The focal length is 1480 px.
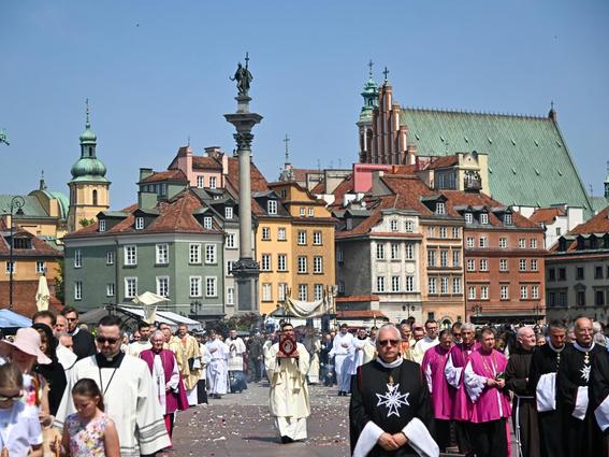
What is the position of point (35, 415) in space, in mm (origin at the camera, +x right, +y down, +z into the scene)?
(-1656, 1152, 9130)

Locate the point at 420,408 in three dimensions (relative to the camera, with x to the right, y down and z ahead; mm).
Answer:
(806, 1247, 10320)

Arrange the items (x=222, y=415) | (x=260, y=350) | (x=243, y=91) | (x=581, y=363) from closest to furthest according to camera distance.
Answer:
(x=581, y=363), (x=222, y=415), (x=260, y=350), (x=243, y=91)

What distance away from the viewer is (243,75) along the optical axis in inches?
2777

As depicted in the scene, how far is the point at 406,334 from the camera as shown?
23.8 m

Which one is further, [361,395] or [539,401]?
[539,401]

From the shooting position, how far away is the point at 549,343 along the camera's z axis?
47.5 ft

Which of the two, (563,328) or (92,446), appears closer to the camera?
(92,446)

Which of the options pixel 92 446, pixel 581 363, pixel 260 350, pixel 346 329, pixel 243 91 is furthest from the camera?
pixel 243 91

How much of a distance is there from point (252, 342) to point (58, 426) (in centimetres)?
3933

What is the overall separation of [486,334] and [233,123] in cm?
5410

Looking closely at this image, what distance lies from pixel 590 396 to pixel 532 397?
2.41 m

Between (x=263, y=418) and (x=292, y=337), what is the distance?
5766 millimetres

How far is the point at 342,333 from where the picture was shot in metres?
38.8

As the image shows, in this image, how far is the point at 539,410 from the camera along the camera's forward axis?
1416 cm

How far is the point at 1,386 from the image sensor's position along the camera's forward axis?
8840mm

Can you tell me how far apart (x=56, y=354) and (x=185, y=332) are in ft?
63.5

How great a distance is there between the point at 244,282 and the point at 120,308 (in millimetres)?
26048

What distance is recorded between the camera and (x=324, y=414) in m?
28.1

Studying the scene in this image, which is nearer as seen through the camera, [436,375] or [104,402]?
[104,402]

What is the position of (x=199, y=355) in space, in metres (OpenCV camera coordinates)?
(-2.23, 2.68, 31.35)

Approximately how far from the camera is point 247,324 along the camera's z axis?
67.5m

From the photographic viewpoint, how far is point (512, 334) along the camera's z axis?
2178 cm
